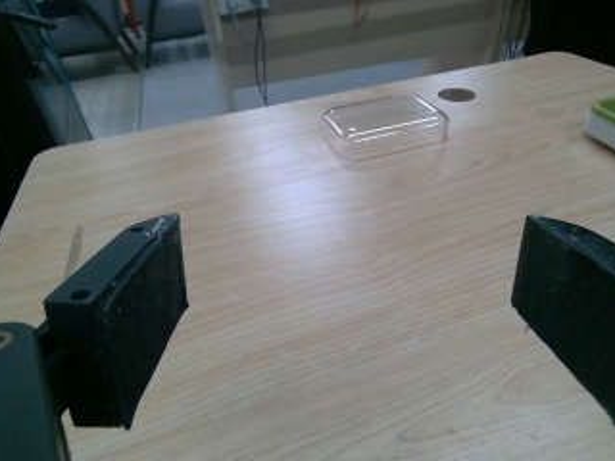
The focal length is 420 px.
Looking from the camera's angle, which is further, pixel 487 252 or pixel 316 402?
pixel 487 252

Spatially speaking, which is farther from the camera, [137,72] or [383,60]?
[137,72]

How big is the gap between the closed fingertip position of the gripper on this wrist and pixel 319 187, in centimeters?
30.5

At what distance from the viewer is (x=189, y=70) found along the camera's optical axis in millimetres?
2873

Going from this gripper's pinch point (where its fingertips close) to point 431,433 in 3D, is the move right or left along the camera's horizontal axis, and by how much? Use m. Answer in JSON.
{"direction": "right", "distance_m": 0.055}

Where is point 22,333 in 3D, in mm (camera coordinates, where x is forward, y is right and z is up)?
(65, -45, -16)

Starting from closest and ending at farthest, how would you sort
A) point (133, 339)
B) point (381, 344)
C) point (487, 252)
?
point (133, 339)
point (381, 344)
point (487, 252)

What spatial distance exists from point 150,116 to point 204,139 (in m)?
1.971

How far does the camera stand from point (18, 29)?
1258 millimetres

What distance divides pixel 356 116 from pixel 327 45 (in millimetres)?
1141

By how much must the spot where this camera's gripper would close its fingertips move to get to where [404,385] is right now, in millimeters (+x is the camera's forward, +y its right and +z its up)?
(131, 47, -88)

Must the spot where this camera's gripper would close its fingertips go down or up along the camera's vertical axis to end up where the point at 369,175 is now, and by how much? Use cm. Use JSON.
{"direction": "up", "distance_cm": 5.7}

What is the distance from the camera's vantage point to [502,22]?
1.480 metres

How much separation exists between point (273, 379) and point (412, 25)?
5.102 feet

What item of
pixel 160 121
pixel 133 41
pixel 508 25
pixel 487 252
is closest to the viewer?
pixel 487 252

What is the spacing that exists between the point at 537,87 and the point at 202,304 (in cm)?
51.6

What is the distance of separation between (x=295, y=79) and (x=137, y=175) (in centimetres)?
121.6

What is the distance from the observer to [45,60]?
5.449 feet

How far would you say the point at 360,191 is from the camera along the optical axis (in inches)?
15.87

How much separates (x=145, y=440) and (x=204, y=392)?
0.130ft

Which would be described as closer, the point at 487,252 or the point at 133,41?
the point at 487,252

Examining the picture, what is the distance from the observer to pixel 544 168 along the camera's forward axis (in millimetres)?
404

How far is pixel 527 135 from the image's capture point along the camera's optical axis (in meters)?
0.455

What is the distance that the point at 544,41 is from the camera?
1293 millimetres

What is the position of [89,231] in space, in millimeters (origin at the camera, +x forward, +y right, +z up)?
(391, -205, -1)

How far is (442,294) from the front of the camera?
0.961ft

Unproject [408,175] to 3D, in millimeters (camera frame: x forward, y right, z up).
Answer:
(415, 100, 54)
